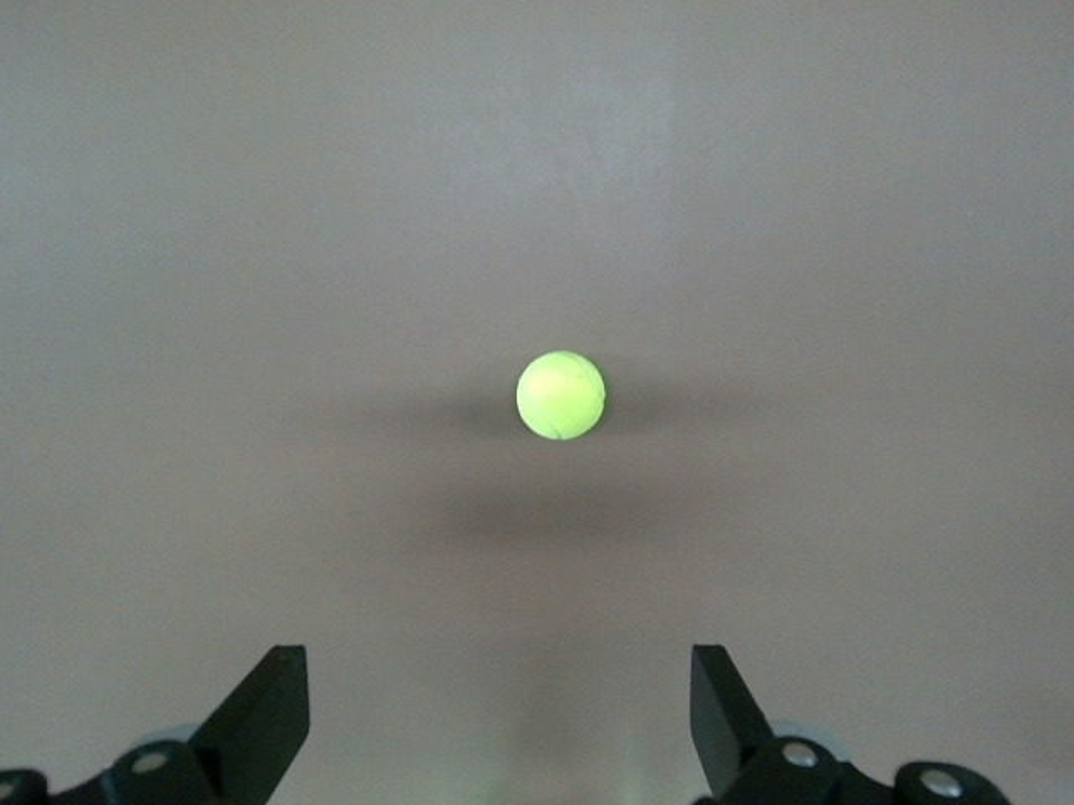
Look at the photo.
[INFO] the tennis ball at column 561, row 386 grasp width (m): 0.065
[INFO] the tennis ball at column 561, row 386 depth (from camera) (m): 0.474
